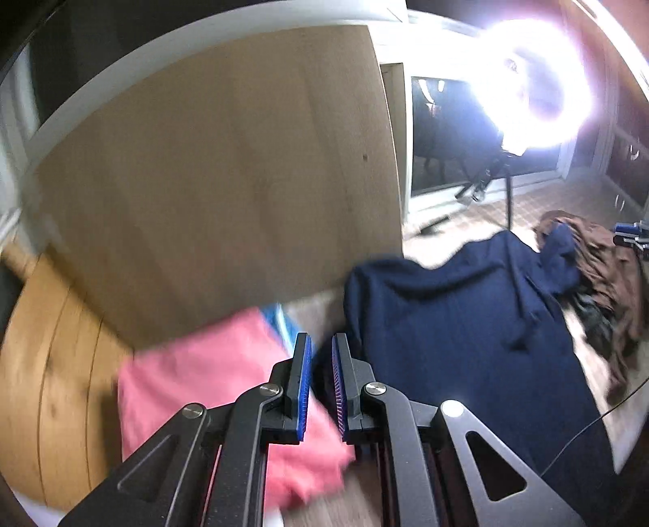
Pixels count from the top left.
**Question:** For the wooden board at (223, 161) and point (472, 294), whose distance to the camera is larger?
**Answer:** Point (472, 294).

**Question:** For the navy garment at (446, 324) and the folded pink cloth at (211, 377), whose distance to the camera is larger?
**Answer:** The navy garment.

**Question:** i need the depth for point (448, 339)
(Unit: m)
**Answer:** 0.31m.

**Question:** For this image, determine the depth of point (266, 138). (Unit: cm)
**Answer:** 26cm.

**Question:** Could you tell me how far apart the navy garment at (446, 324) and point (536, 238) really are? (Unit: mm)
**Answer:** 423mm.

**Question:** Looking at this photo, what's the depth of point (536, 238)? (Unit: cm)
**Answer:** 46cm.

